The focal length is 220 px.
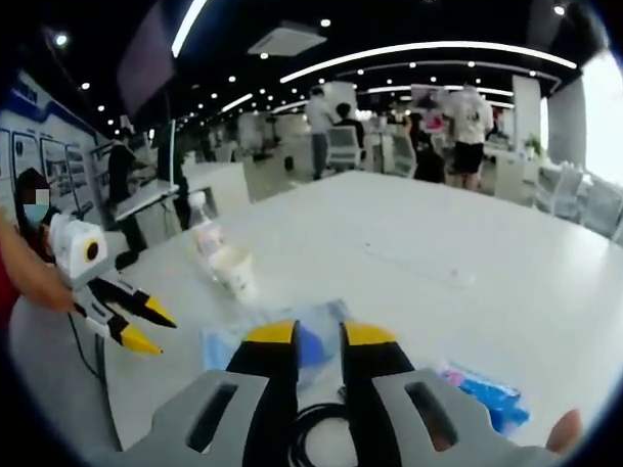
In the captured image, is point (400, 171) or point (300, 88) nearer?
point (400, 171)

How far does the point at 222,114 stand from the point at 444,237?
542.9 centimetres

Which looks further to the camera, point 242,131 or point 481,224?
point 242,131

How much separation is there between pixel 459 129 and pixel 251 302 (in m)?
2.507

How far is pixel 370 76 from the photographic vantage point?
4.225m

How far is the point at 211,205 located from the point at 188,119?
11.933ft

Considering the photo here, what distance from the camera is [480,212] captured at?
0.538 m

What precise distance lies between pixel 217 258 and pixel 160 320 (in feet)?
0.507

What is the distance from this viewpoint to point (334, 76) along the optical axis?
4.347 m

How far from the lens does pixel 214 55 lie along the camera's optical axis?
2.550m

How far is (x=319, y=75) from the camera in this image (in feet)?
14.223

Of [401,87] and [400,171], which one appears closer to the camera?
[400,171]

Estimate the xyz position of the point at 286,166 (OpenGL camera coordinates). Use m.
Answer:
(-0.618, 1.681, -5.217)

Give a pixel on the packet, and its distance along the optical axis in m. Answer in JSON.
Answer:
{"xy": [315, 346], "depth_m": 0.247}

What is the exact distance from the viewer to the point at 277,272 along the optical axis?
416 mm

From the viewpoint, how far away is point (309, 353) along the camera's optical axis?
0.240m

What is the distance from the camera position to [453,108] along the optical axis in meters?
1.692

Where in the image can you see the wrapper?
[484,390]

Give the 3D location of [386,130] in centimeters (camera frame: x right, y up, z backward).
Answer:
(121.5, 168.6, -311.6)
